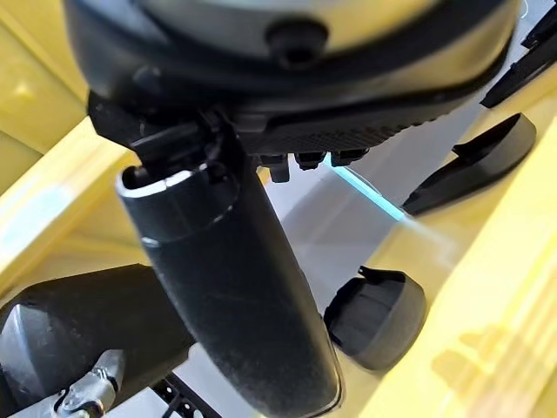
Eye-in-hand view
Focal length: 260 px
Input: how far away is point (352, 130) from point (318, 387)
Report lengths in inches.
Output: 3.1 inches.
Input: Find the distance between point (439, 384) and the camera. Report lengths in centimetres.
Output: 24.6 centimetres.
